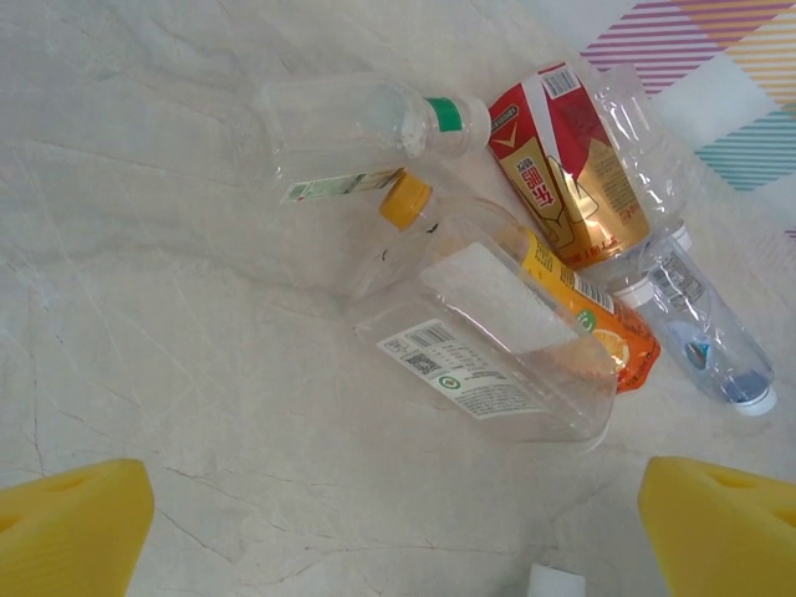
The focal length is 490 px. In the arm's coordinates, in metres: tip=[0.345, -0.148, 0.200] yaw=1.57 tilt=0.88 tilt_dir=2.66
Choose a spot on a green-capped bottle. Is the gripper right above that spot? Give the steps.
Green-capped bottle: pixel (350, 137)
Going straight down, the gripper lands at: (217, 462)
Error right in the image: about 0.040 m
Error up in the image: about 0.161 m
Image right, in the arm's axes = (cos(yaw), sin(yaw)) = (cos(1.57), sin(1.57)) = (0.001, 1.000)
Image up, in the arm's axes = (-sin(yaw), cos(yaw)) = (-1.000, 0.001)
Move = error right * image right + error up * image up = 0.040 * (0.001, 1.000) + 0.161 * (-1.000, 0.001) = (-0.161, 0.040) m
Goal = tip + move = (0.345, -0.148) + (-0.161, 0.040) = (0.184, -0.108) m
Distance to move = sqrt((-0.161)^2 + 0.040^2) = 0.166 m
Lined up (within 0.02 m)? 0.166 >= 0.02, so no
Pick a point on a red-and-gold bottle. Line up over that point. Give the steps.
Red-and-gold bottle: pixel (560, 162)
Going straight down, the gripper lands at: (217, 462)
Error right in the image: about 0.193 m
Error up in the image: about 0.190 m
Image right, in the arm's axes = (cos(yaw), sin(yaw)) = (cos(1.57), sin(1.57)) = (0.001, 1.000)
Image up, in the arm's axes = (-sin(yaw), cos(yaw)) = (-1.000, 0.001)
Move = error right * image right + error up * image up = 0.193 * (0.001, 1.000) + 0.190 * (-1.000, 0.001) = (-0.190, 0.193) m
Goal = tip + move = (0.345, -0.148) + (-0.190, 0.193) = (0.155, 0.045) m
Distance to move = sqrt((-0.190)^2 + 0.193^2) = 0.271 m
Already lined up (within 0.02 m)? 0.271 >= 0.02, so no
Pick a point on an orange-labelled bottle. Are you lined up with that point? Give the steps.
Orange-labelled bottle: pixel (632, 351)
Going straight down, the gripper lands at: (217, 462)
Error right in the image: about 0.234 m
Error up in the image: about 0.064 m
Image right, in the arm's axes = (cos(yaw), sin(yaw)) = (cos(1.57), sin(1.57)) = (0.001, 1.000)
Image up, in the arm's axes = (-sin(yaw), cos(yaw)) = (-1.000, 0.001)
Move = error right * image right + error up * image up = 0.234 * (0.001, 1.000) + 0.064 * (-1.000, 0.001) = (-0.064, 0.234) m
Goal = tip + move = (0.345, -0.148) + (-0.064, 0.234) = (0.281, 0.086) m
Distance to move = sqrt((-0.064)^2 + 0.234^2) = 0.243 m
Lined up (within 0.02 m)? 0.243 >= 0.02, so no
